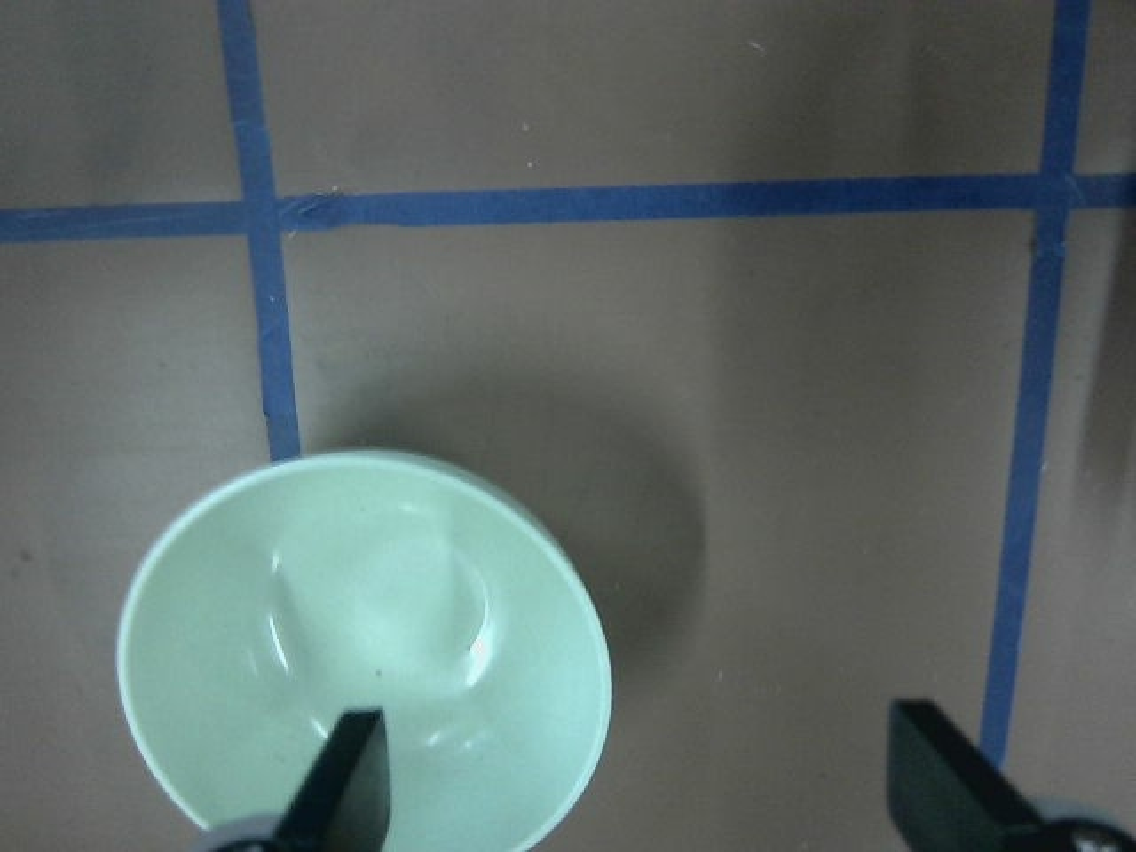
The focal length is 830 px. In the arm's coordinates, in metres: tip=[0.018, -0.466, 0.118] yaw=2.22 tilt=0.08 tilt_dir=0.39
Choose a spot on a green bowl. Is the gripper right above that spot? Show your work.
Green bowl: at (332, 584)
Where the gripper would land: (615, 535)
Offset right in the picture: about -0.094 m
Offset up in the picture: about -0.014 m
Picture right, in the arm's axes = (cos(yaw), sin(yaw)) = (cos(2.22), sin(2.22)) = (-0.605, 0.797)
Picture up, in the arm's axes = (-sin(yaw), cos(yaw)) = (-0.797, -0.605)
Move = offset right * picture right + offset up * picture up = -0.094 * (-0.605, 0.797) + (-0.014) * (-0.797, -0.605) = (0.068, -0.066) m
New position = tip + move = (0.018, -0.466) + (0.068, -0.066) = (0.086, -0.532) m
Distance to move = sqrt(0.068^2 + (-0.066)^2) = 0.095 m
Lined up (within 0.02 m)? 0.095 >= 0.02, so no
